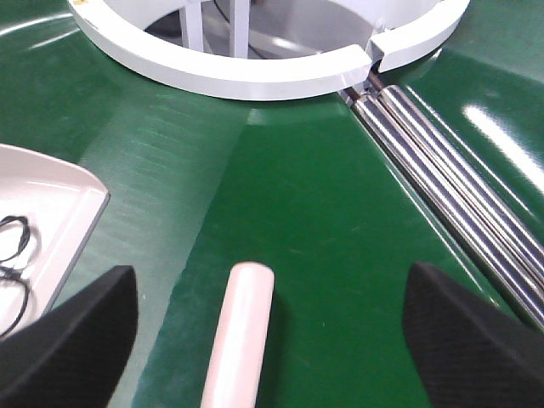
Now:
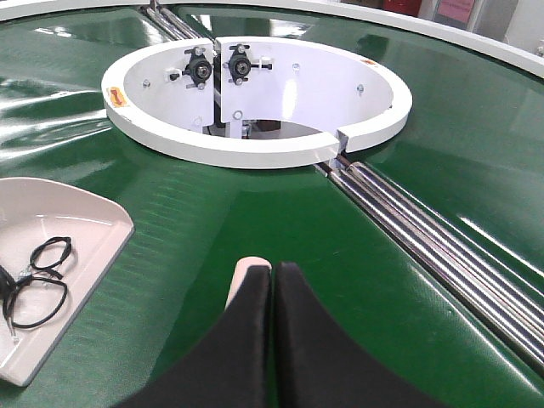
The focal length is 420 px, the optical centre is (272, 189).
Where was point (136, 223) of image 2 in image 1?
[111, 186]
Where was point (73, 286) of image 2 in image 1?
[37, 281]
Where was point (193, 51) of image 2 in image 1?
out of view
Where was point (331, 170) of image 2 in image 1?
[358, 97]
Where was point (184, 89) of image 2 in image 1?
out of view
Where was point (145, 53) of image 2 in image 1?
out of view
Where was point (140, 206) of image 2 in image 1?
[116, 160]
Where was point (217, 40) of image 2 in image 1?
out of view
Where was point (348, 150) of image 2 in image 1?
[381, 69]
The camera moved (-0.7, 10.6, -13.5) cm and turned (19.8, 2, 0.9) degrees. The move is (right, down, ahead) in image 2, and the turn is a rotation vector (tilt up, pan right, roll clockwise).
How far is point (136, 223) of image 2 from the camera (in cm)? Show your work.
Same point in image 1: (111, 186)
Lens distortion: small
Without the rotation = (111, 186) rotated by (-19.8, -2, -0.9) degrees = (84, 341)
Parallax in y = 341 - 223 = 118 px
Pixels from centre = 341 - 189 = 152 px
Depth = (focal length · move down - pixels from centre · move ahead) / parallax = (420 · 10.6 - 152 · (-13.5)) / 118 = (4452 - (-2052)) / 118 = 6504 / 118 = 55.1 cm
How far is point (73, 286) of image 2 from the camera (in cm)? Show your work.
Same point in image 1: (37, 281)
Lens distortion: small
Without the rotation = (37, 281) rotated by (-19.8, -2, -0.9) degrees = (-19, 462)
Parallax in y = 462 - 286 = 176 px
Pixels from centre = 462 - 189 = 273 px
Depth = (focal length · move down - pixels from centre · move ahead) / parallax = (420 · 10.6 - 273 · (-13.5)) / 176 = (4452 - (-3685.5)) / 176 = 8137.5 / 176 = 46.2 cm
